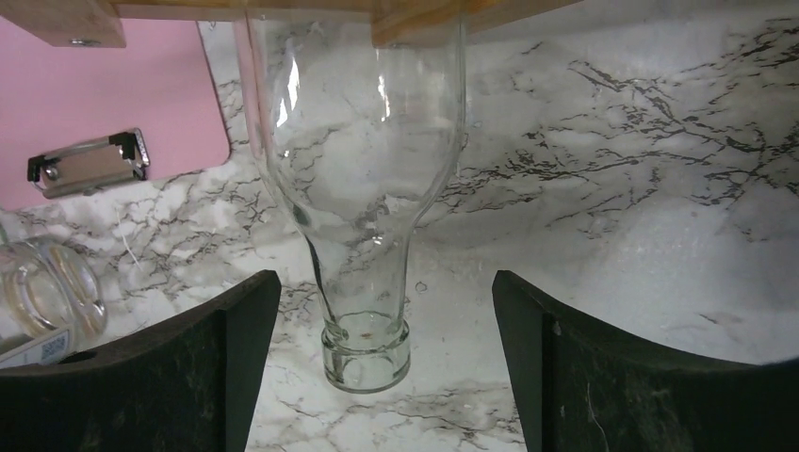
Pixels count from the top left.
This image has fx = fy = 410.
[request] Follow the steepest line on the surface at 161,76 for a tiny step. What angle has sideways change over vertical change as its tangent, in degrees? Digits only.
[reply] 89
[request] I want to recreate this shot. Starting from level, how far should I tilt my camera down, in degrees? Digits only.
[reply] 64
